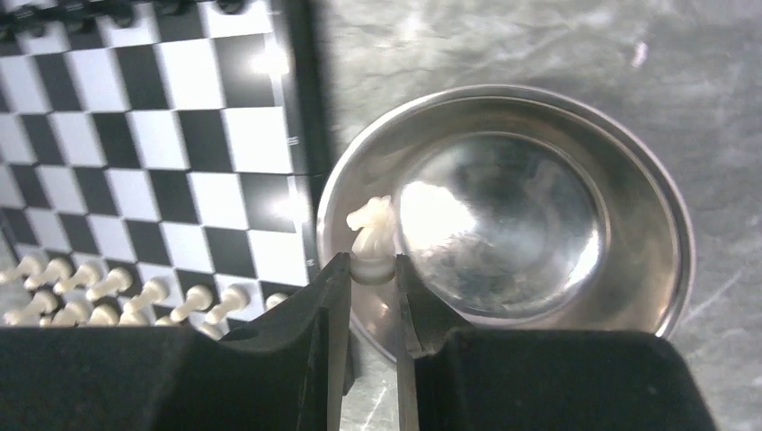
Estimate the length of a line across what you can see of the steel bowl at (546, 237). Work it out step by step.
Real size ≈ 12.9 cm
Edges: (322, 197), (687, 215)
Size in pixels = √((687 - 322)² + (215 - 197)²) = 365 px
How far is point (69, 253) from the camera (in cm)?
27.5
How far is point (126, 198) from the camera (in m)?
0.234
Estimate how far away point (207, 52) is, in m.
0.181
